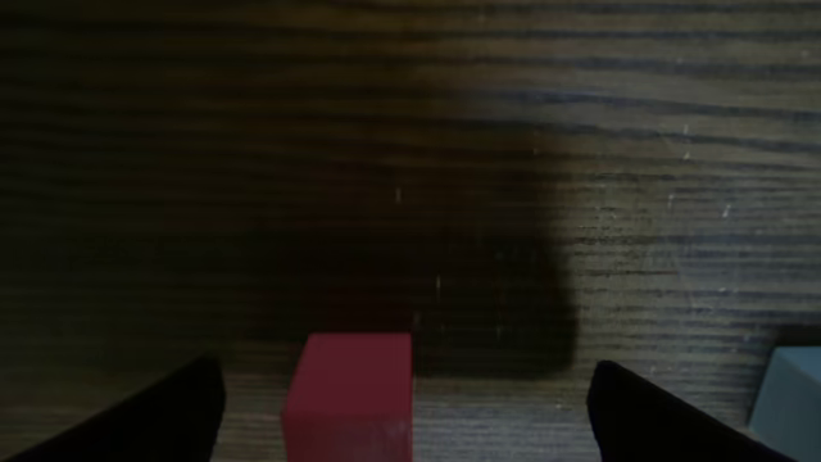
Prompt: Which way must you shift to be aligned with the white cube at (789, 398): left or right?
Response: Right

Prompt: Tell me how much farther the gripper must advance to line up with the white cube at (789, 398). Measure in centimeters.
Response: 0.6 centimeters

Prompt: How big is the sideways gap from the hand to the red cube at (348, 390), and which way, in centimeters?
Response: Left 1.1 centimeters

